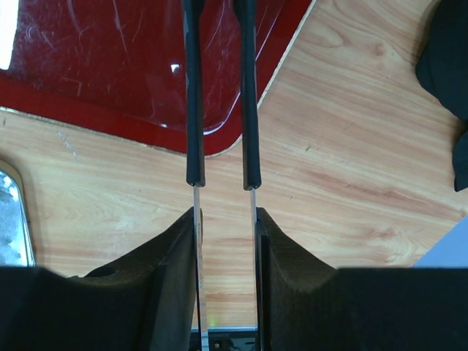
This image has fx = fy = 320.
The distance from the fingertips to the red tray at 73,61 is 126 millimeters.
